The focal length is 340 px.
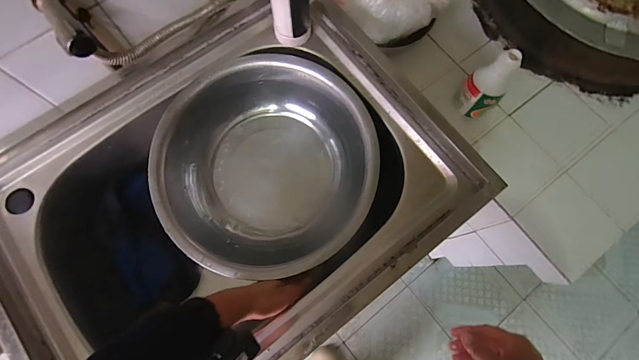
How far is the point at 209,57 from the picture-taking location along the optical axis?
572 mm

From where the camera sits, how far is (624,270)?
1.323m

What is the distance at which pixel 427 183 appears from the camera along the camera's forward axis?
1.699 feet

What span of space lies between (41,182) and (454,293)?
1.276 metres

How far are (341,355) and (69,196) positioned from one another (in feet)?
3.304

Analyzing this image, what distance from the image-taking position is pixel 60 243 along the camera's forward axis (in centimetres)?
52.2

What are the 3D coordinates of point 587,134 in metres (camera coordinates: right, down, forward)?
(0.548, -0.093, 0.697)

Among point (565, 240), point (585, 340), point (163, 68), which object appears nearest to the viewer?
point (163, 68)

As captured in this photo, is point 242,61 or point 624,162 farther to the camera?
point 624,162

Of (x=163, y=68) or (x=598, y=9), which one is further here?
(x=598, y=9)

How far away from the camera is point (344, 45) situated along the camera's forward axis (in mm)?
579

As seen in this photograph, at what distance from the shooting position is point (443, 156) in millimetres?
531

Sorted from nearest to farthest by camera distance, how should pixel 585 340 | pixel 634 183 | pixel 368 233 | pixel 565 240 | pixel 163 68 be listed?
pixel 368 233 → pixel 163 68 → pixel 565 240 → pixel 634 183 → pixel 585 340

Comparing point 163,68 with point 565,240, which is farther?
point 565,240

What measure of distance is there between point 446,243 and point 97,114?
0.948m

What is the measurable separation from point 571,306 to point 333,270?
4.194ft

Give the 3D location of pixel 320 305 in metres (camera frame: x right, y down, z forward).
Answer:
(0.001, 0.172, 0.467)

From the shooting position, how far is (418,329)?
1.211m

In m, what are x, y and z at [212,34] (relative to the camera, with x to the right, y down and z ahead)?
(-0.180, -0.245, 0.572)

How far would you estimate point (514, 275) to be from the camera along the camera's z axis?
131.9 centimetres

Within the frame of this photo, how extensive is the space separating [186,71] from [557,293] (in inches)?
58.30

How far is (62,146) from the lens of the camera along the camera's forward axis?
0.525 meters

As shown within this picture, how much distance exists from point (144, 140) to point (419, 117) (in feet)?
1.503
